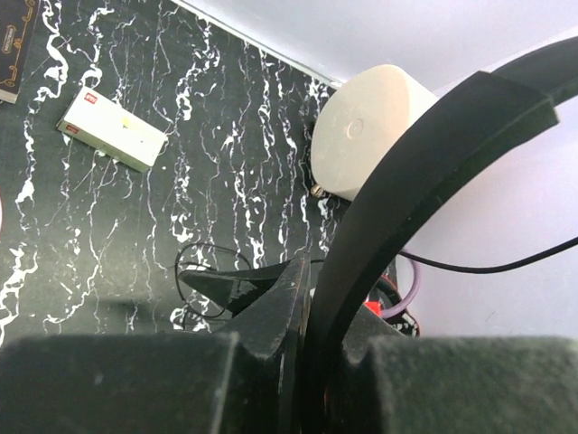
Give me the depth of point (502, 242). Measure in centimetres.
About 75.5cm
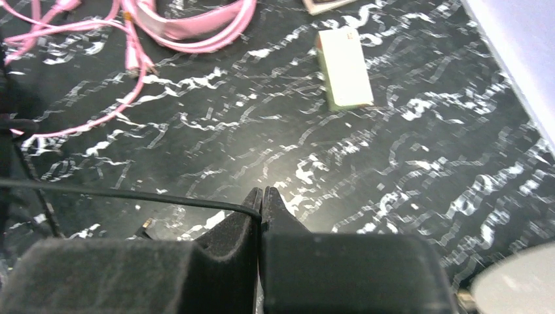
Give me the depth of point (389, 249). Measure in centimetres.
About 3.3cm
